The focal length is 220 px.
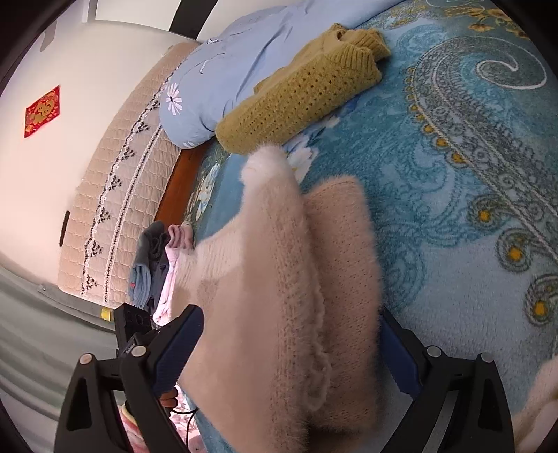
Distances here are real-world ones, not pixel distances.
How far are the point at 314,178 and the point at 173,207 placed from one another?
0.922 meters

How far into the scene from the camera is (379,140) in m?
0.140

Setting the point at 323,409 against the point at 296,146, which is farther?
the point at 296,146

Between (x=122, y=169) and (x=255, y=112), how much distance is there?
0.937 m

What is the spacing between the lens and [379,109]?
14.5 centimetres

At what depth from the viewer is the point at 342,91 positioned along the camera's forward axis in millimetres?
158

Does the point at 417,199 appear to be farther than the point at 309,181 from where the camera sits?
No

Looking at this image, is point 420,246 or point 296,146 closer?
point 420,246

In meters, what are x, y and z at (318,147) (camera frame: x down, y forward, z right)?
(-0.104, 0.209, 0.038)

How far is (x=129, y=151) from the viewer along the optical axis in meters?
0.779

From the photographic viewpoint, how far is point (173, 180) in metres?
0.916

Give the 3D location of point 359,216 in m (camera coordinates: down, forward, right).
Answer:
(-0.016, 0.112, 0.042)

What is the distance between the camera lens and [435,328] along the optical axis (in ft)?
0.256

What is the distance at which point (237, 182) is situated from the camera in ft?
1.343

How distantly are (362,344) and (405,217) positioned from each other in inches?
2.94

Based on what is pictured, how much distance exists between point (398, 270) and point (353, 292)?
3.0 cm

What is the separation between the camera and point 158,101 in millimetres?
829
